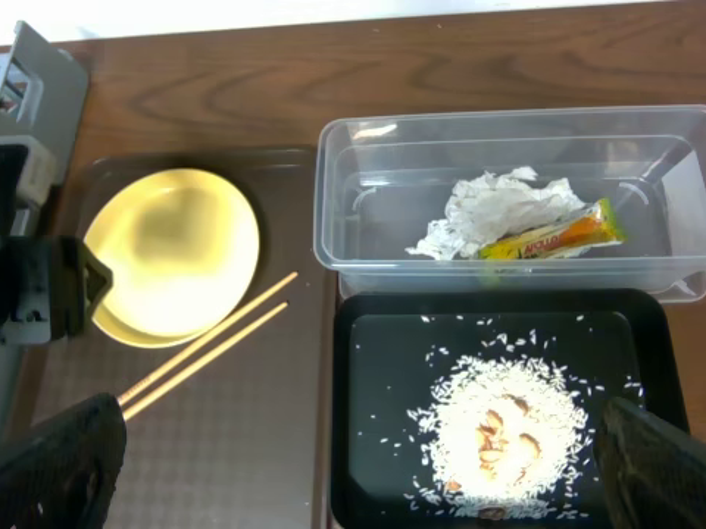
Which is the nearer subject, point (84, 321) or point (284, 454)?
point (84, 321)

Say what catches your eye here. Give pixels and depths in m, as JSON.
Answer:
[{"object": "wrapper", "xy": [549, 232], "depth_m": 0.427}, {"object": "black tray", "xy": [374, 353], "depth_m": 0.431}]

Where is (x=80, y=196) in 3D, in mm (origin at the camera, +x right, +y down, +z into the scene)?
(-300, -75, 521)

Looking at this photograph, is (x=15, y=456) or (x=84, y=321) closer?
(x=15, y=456)

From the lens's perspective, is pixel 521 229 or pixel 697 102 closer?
pixel 521 229

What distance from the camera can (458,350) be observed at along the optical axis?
42.3cm

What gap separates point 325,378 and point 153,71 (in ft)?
1.397

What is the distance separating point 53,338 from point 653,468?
30.6cm

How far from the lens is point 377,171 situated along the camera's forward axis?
461 mm

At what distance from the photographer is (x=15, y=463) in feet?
0.221

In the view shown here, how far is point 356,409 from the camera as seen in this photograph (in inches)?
16.35

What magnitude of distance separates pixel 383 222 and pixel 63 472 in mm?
405

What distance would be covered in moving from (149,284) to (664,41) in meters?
0.601

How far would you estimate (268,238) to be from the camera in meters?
0.479

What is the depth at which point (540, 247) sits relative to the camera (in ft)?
1.384

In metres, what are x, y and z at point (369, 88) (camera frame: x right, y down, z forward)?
(0.019, -0.196, 0.530)

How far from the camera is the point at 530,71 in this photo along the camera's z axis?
515 mm

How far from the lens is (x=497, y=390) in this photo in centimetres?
40.7
